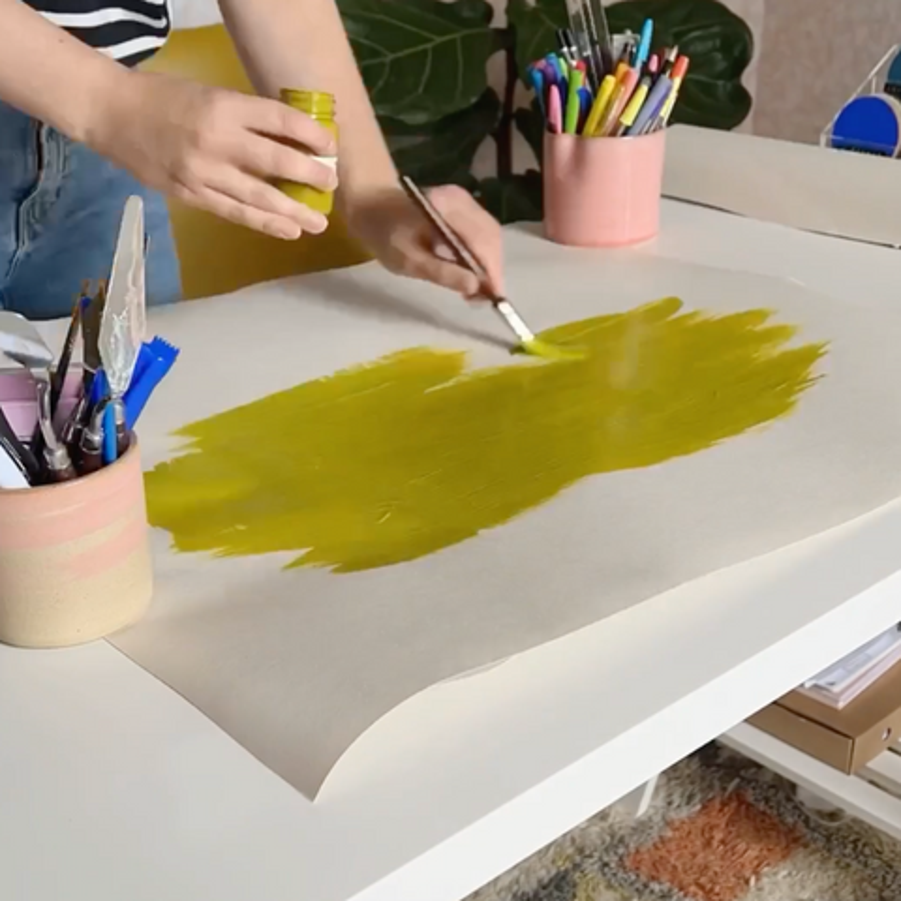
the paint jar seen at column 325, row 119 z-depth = 1.18 meters
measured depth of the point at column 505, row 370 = 1.28 meters
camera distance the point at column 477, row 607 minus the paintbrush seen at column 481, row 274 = -0.35 meters
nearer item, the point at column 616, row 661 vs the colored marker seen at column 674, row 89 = the point at column 616, row 661
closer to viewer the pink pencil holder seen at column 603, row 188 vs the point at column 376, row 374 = the point at column 376, row 374
